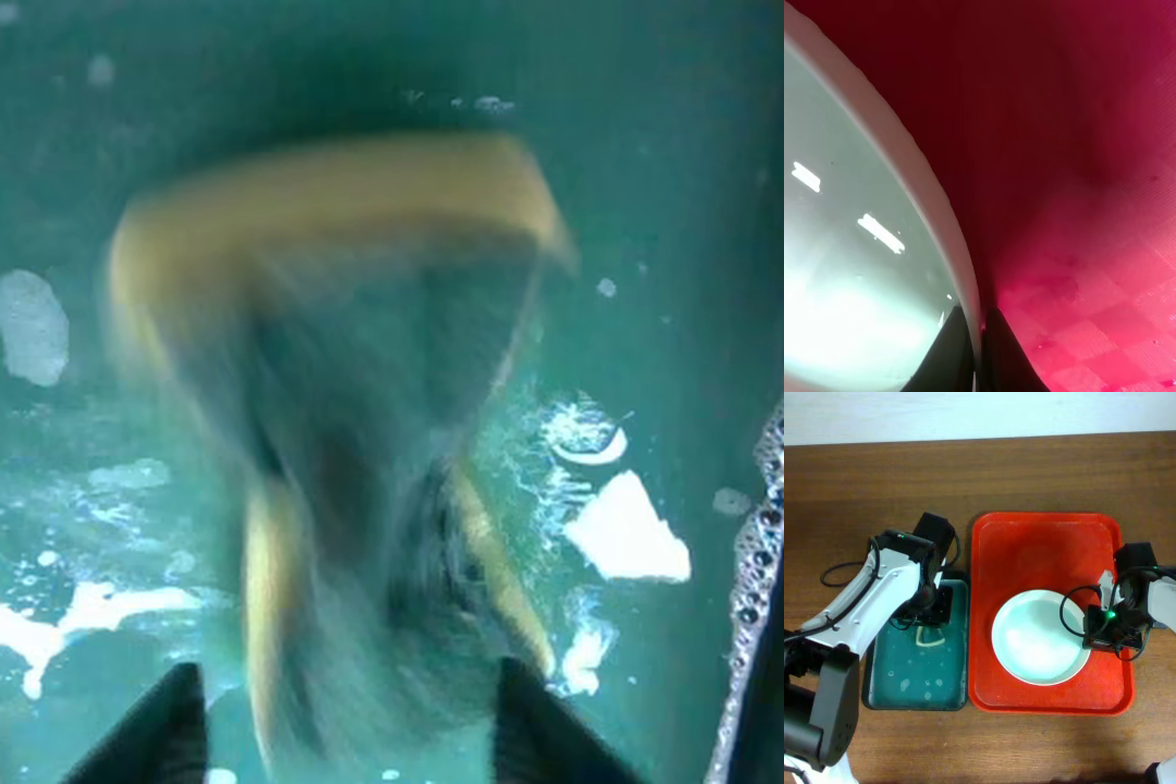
> Up or down, in the image from the gripper's camera, to point the fingers at the blurred yellow-and-grey sponge at x=355, y=358? Use a full sentence.
Seen from the hand camera, aiming at the blurred yellow-and-grey sponge at x=355, y=358 calls for a shift up.
> How far should the end effector advance along its axis to be level with the blurred yellow-and-grey sponge at x=355, y=358? A rough figure will do. Use a full sentence.
Depth-wise, along the approach, the blurred yellow-and-grey sponge at x=355, y=358 lies in front of the fingers by 23 mm.
